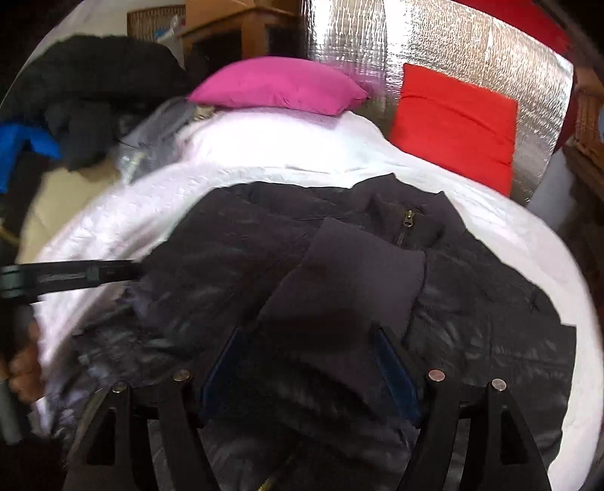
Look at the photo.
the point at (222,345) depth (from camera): 8.9 cm
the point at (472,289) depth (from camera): 18.4 cm
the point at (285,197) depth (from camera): 28.1 cm
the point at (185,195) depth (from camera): 30.9 cm
